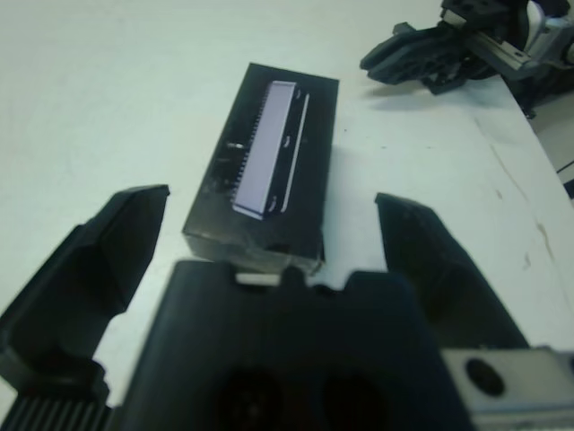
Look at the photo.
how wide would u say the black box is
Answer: 5.6 centimeters
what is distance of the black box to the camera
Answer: 11.5 centimeters
